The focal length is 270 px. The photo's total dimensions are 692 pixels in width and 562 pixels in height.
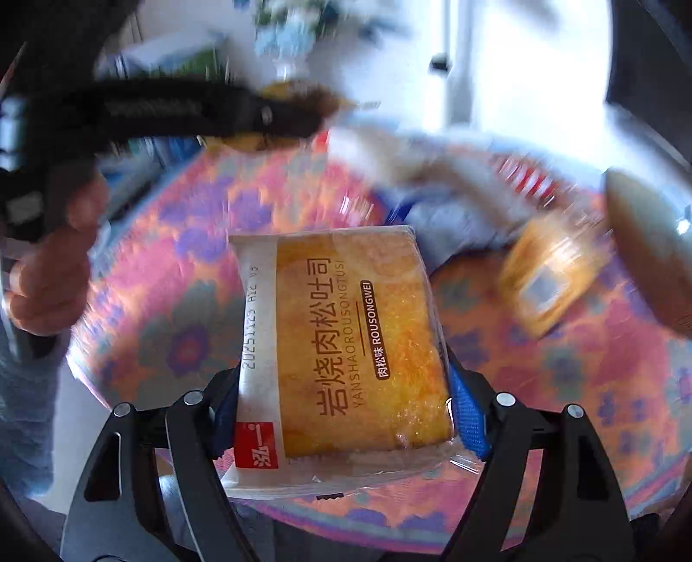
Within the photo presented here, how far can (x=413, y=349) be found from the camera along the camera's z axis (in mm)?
96

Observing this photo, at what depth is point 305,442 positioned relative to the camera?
0.074 m

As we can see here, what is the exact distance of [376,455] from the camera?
0.242ft

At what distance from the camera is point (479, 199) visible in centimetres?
18.4

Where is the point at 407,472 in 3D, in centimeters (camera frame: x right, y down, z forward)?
(2.1, 6.6, 7.1)

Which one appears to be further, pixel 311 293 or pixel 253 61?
pixel 253 61

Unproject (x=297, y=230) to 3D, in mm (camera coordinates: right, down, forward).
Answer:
(-44, -44, 242)

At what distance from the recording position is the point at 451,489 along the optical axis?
0.104 m

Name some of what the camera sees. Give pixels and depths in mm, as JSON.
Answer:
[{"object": "pork-floss toast pack", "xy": [342, 346], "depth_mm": 94}]

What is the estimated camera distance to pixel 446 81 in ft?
1.044

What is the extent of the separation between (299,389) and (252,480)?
0.037 m

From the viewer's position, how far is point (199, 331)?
180 millimetres

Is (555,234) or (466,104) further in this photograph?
(466,104)

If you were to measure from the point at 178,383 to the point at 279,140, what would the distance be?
17.0 cm

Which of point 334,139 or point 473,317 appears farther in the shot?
point 334,139

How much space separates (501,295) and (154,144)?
630 millimetres

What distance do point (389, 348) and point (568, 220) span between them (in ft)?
0.454

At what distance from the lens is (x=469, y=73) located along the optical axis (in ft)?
1.128
